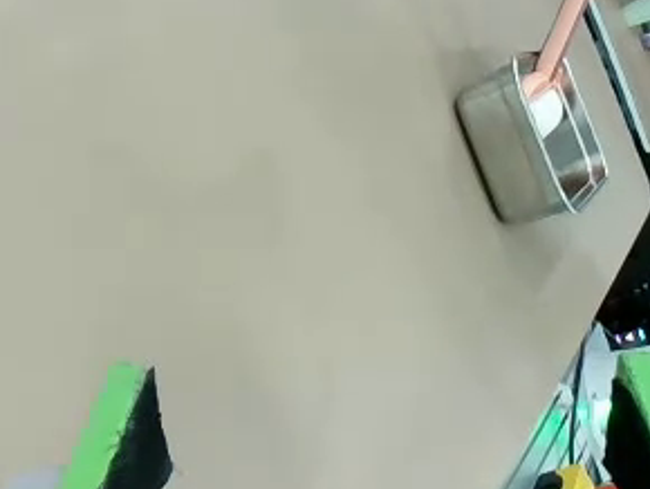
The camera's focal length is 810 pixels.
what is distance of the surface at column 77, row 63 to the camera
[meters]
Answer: Maybe 0.296 meters.
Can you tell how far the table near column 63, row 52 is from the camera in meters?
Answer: I'd say 0.291 meters.
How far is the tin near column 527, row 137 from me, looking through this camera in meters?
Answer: Approximately 0.553 meters.
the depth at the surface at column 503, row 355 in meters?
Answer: 0.533 meters, roughly.
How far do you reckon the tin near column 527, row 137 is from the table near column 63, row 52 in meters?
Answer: Close to 0.357 meters.
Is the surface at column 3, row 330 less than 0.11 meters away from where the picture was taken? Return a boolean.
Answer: false
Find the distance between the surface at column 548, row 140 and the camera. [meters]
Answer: Somewhere near 0.718 meters.
